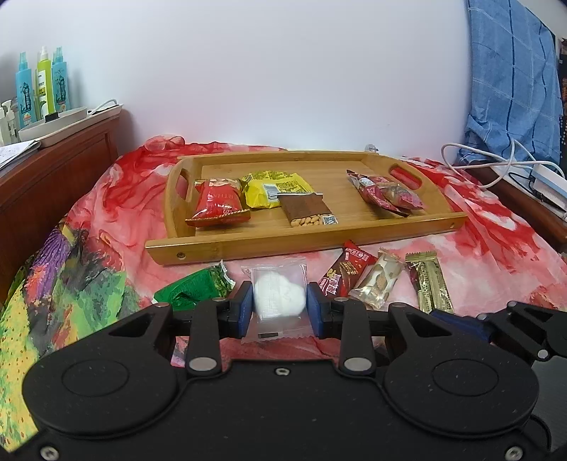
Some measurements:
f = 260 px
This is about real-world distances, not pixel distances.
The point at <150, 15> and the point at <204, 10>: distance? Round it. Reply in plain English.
Straight-line distance, the point at <150, 15> to the point at <204, 10>: 14 centimetres.
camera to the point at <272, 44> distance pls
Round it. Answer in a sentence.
Measured from the camera, the point at <272, 44> is 51 centimetres away.
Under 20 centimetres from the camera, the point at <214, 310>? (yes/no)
yes
